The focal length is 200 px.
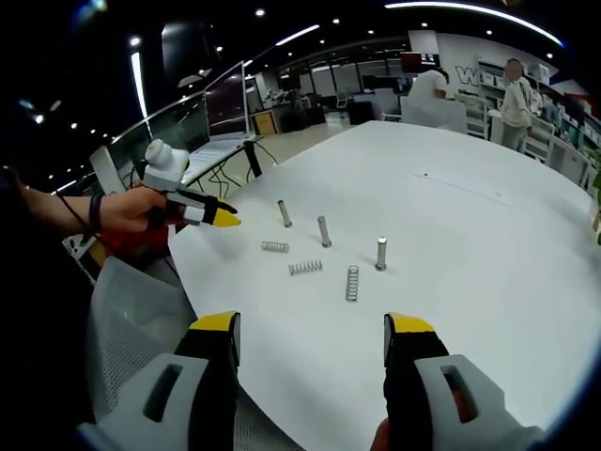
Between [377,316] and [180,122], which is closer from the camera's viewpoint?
[377,316]

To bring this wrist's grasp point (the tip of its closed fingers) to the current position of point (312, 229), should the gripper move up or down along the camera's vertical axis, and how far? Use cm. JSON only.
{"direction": "up", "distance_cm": 6.3}

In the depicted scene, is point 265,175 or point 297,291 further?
point 265,175

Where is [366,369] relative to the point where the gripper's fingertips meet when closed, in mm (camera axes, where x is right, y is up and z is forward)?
(61, -93, 50)

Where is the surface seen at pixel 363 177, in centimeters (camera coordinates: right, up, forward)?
(14.6, 14.0, 49.6)

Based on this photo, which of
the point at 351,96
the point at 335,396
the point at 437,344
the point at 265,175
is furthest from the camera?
the point at 351,96

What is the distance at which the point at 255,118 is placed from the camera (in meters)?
4.704

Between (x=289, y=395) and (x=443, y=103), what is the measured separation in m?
1.452

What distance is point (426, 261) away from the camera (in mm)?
263

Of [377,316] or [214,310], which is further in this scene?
[214,310]

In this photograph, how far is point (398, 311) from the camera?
22.0cm

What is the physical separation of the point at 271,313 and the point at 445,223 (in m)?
0.338

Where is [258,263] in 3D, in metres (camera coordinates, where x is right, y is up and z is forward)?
(-0.088, -0.059, 0.342)

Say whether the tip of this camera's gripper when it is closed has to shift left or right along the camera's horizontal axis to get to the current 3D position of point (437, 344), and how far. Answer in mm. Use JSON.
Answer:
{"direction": "right", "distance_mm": 53}

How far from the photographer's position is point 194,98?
166.40 inches

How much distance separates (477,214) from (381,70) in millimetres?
5855

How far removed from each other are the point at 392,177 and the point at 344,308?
1.208 feet

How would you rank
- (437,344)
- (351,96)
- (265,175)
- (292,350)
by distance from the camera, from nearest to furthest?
(437,344)
(292,350)
(265,175)
(351,96)

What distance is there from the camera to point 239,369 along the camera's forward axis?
0.200 metres

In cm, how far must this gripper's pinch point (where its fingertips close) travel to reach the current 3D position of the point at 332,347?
11.6

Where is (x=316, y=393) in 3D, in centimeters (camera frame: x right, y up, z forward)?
(0.9, -18.0, 16.6)

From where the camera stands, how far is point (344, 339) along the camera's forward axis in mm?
211

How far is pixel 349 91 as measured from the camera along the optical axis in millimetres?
4485

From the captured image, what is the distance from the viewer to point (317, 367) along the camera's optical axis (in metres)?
0.191

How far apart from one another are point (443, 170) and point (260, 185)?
21.78 inches

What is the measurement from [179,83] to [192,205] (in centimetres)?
629.1

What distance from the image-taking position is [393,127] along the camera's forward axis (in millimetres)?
856
